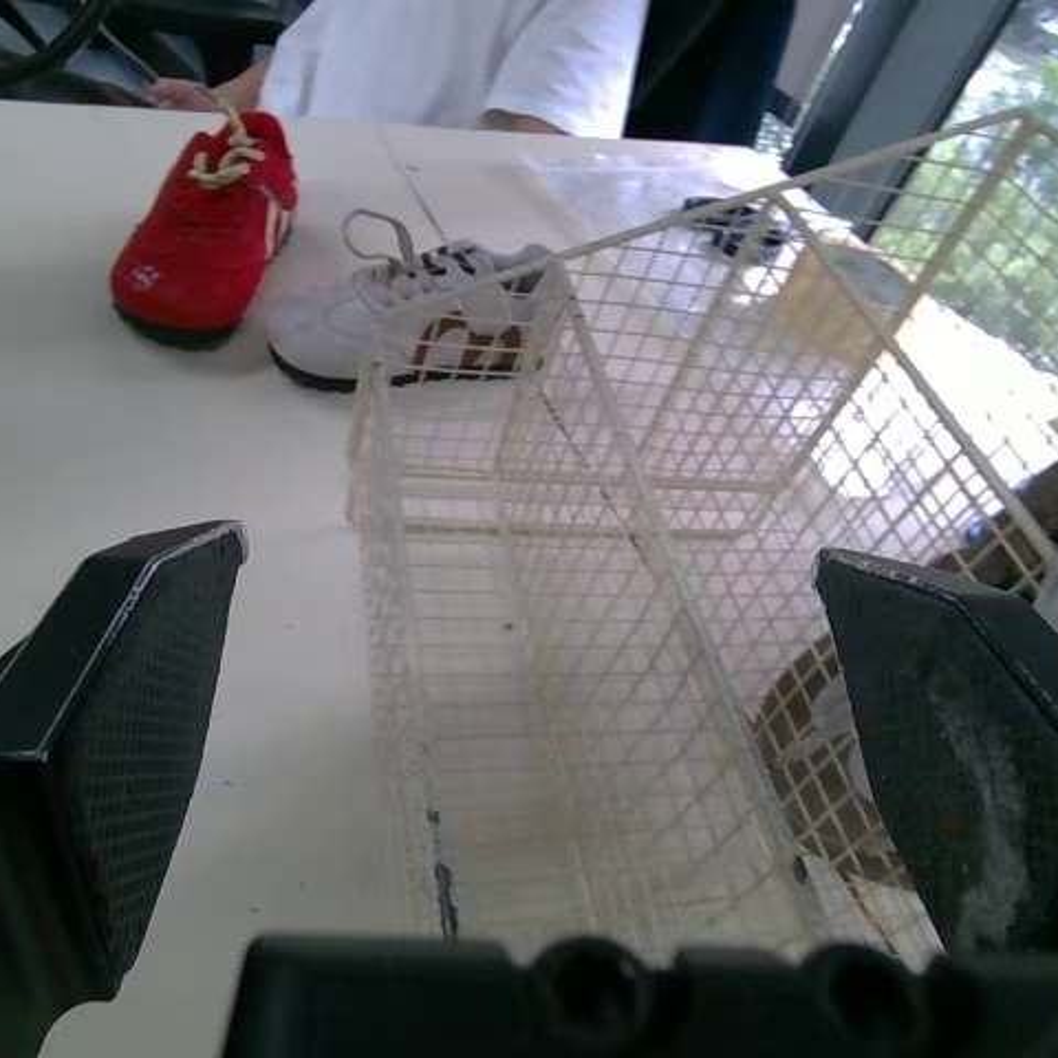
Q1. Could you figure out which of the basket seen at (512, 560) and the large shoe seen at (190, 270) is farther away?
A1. The large shoe is farther.

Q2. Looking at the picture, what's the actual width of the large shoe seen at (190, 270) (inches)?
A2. About 2.6 inches.

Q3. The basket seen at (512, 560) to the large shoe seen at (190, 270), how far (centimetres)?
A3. The distance is about 22.4 centimetres.

